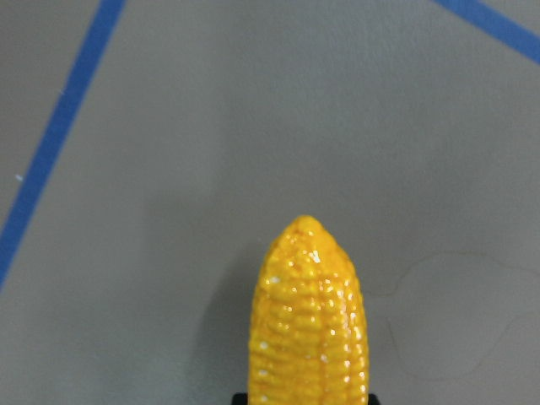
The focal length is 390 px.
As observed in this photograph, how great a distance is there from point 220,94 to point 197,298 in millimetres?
99

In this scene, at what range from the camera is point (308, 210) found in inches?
7.42

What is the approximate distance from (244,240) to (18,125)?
0.118 m

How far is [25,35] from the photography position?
6.93 inches

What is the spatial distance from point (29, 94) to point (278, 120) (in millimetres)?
115

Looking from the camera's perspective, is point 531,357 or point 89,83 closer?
point 89,83

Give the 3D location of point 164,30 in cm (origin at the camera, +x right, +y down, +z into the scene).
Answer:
(-4.8, -7.7, 17.6)

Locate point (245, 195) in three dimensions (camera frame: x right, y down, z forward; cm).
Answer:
(-1.2, -0.3, 18.7)

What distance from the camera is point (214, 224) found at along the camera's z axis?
188mm

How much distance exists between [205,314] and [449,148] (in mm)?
144

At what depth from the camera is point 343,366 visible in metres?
0.126

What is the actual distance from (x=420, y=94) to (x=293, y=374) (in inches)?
5.36

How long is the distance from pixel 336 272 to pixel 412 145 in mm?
86

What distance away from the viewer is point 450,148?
0.611 ft

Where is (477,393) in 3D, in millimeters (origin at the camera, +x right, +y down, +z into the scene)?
(108, 101, 202)

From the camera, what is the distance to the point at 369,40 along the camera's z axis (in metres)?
0.179

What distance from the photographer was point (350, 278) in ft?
0.452

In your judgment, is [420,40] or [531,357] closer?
[420,40]

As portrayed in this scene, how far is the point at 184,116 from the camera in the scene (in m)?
0.181

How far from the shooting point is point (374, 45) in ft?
0.588
